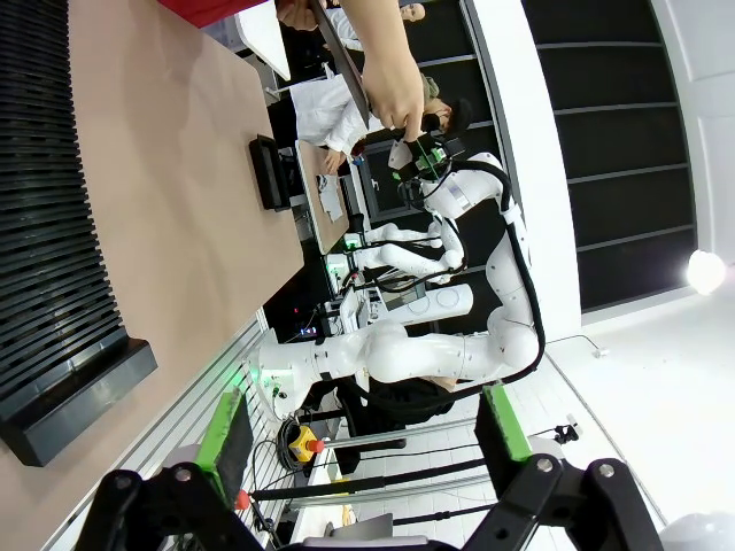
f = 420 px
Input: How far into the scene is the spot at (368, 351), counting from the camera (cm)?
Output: Roughly 102.6cm.
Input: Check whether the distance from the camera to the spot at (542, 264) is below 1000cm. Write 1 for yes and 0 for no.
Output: 1
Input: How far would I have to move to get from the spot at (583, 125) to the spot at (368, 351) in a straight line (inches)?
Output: About 182.6in, straight-line.
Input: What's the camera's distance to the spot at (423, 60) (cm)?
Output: 434.2cm, roughly.
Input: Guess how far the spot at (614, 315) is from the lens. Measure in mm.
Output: The camera is 4860mm from the spot at (614, 315).
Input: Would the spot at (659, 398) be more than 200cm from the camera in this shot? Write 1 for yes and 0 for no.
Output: 1
